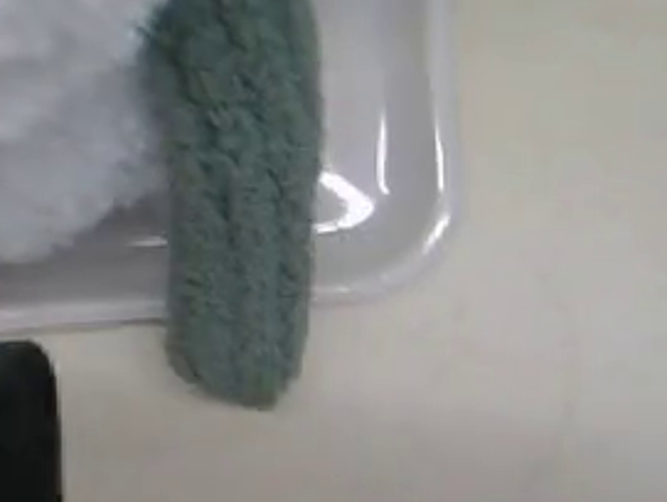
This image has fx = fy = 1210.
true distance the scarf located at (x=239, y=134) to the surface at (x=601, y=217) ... 14.2 cm.
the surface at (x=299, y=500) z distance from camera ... 32.4 cm.
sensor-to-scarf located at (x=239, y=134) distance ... 23.7 cm.
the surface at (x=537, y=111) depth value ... 34.2 cm.
